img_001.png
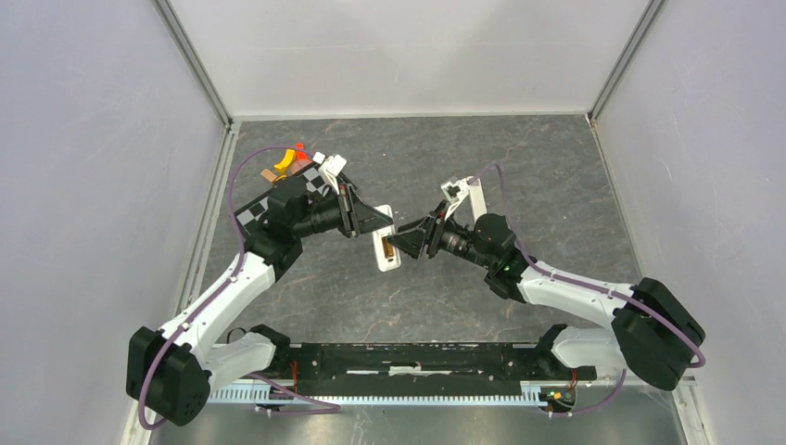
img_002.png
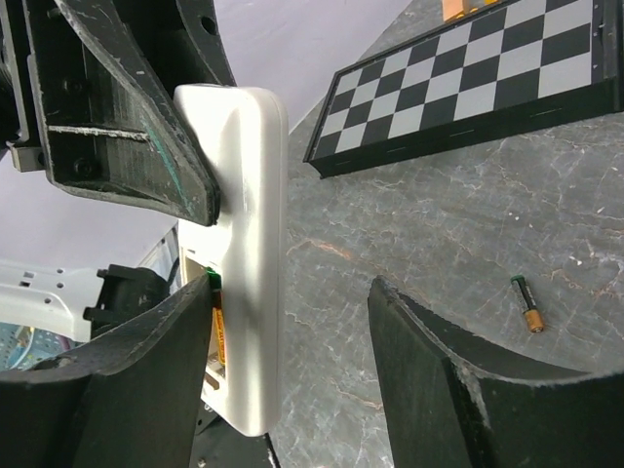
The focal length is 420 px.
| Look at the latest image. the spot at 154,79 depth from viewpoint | 5.2 inches |
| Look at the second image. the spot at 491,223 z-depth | 14.1 inches |
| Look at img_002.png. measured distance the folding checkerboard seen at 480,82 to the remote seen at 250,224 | 13.8 inches |
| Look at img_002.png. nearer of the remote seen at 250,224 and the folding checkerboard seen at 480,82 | the remote |
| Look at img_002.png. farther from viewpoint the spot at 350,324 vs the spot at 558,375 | the spot at 350,324 |
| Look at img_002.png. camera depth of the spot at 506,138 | 15.5 inches |
